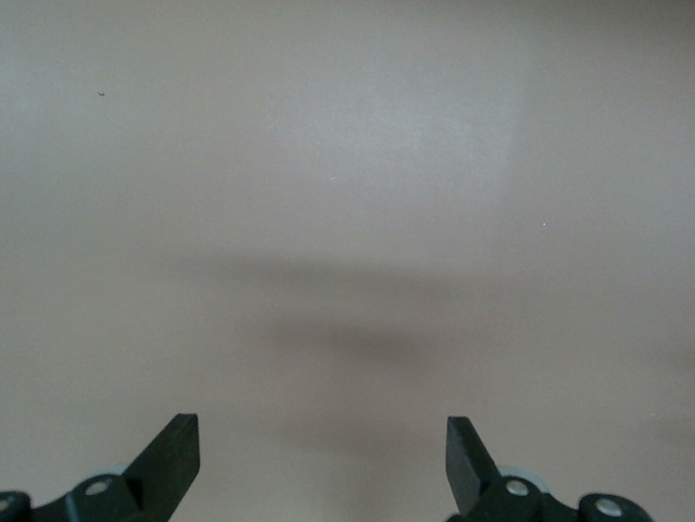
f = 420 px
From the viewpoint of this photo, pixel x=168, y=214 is 536mm away.
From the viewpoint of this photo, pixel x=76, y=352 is 575mm away.
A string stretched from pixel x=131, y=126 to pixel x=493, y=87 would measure 442mm.
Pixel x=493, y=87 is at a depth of 494mm.
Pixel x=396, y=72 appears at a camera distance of 495mm.
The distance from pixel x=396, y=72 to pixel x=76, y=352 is 561mm.
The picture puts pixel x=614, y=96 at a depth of 490mm.
